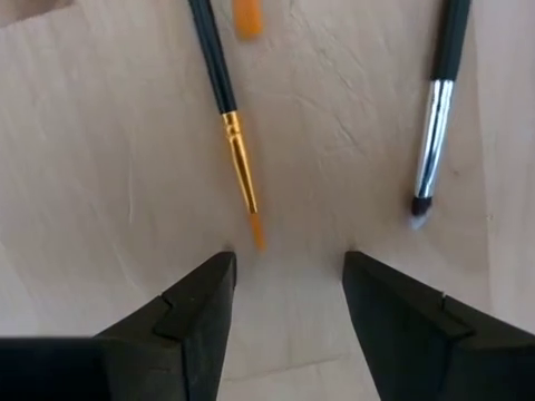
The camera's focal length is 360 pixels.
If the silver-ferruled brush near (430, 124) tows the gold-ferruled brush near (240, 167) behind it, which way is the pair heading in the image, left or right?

right

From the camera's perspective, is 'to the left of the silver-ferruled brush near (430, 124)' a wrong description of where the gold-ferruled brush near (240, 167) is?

no

